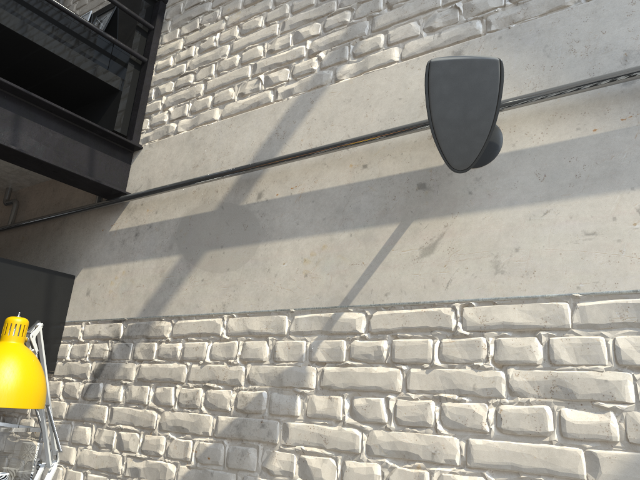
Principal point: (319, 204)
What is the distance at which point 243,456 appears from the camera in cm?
164

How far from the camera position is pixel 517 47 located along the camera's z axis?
1551 millimetres

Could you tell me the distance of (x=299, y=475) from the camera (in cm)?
152

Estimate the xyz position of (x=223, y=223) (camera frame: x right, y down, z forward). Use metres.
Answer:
(-0.35, 0.07, 2.02)

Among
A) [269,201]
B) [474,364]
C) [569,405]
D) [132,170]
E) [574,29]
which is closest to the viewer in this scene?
[569,405]

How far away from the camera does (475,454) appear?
1.27 m

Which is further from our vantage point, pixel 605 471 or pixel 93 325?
pixel 93 325

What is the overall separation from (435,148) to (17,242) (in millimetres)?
2330

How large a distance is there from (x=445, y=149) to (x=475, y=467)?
740 mm

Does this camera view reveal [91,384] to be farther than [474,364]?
Yes

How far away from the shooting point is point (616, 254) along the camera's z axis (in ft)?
4.05

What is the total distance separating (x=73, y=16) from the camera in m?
2.34

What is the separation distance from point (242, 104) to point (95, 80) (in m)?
0.78

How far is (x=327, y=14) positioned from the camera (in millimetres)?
2063

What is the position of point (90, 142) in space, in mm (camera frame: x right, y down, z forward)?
(-972, -262, 2346)

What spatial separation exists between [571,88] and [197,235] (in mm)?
1356

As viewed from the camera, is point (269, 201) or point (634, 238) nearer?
point (634, 238)

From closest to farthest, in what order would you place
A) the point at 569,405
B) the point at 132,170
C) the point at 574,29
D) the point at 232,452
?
1. the point at 569,405
2. the point at 574,29
3. the point at 232,452
4. the point at 132,170

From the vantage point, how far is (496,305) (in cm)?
136

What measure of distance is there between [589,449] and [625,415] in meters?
0.10

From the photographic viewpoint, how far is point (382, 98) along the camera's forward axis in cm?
177

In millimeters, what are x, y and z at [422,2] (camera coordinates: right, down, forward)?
(336, -659, 1805)

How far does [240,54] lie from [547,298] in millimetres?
1574
